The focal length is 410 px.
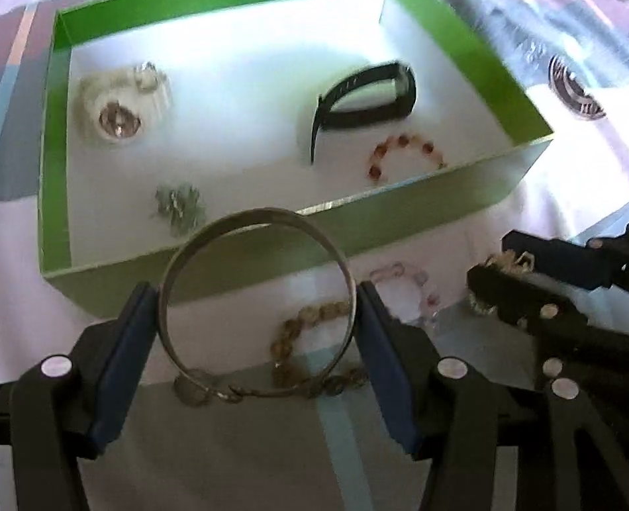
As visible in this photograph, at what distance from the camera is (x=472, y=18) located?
1.084 feet

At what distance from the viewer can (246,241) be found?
180 millimetres

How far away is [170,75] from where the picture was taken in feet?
0.903

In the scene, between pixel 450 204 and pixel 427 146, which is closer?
pixel 450 204

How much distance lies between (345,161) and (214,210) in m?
0.091

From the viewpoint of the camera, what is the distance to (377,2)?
303 millimetres

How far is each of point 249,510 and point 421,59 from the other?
332 mm

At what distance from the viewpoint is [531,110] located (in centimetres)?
21.2

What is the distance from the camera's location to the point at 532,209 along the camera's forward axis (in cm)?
26.5

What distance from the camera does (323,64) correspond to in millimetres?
298

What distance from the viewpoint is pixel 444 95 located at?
0.946 feet

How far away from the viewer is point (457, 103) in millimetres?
278

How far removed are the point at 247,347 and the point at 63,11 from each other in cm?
25.3

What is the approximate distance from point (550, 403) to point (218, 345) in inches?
6.69

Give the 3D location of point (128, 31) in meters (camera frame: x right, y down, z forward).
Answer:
(-0.134, -0.162, 0.242)

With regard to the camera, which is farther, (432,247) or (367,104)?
(367,104)

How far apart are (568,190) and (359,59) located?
20.3 cm

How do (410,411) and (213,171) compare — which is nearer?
(410,411)

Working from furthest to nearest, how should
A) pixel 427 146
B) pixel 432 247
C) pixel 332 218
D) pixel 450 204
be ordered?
pixel 427 146 > pixel 432 247 > pixel 450 204 > pixel 332 218

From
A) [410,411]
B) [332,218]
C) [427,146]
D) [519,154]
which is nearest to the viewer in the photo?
[410,411]

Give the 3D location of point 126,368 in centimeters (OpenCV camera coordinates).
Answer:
(-4.2, 2.8, 8.5)

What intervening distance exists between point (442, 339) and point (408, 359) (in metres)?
0.149

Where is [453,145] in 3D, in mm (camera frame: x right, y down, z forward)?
(103, -75, 277)
